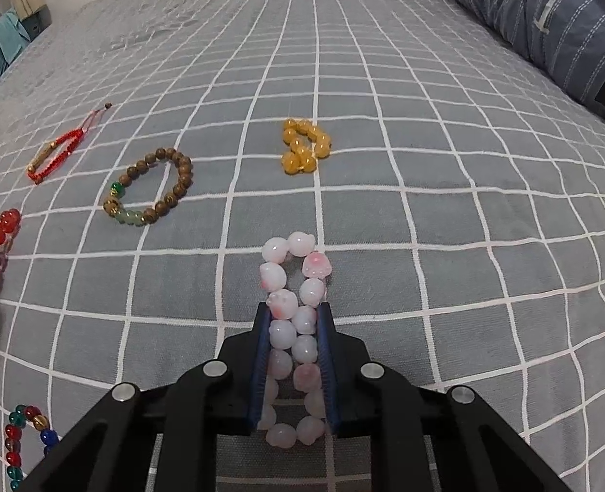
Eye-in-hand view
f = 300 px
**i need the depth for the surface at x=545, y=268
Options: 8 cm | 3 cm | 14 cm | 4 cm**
14 cm

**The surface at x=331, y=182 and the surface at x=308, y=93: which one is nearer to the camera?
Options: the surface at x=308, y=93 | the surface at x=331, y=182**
the surface at x=331, y=182

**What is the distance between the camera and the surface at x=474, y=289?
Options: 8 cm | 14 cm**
14 cm

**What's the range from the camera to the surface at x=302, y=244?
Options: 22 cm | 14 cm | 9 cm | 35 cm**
14 cm

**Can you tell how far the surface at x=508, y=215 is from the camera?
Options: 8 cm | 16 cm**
16 cm

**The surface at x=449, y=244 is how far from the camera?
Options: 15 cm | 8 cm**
15 cm

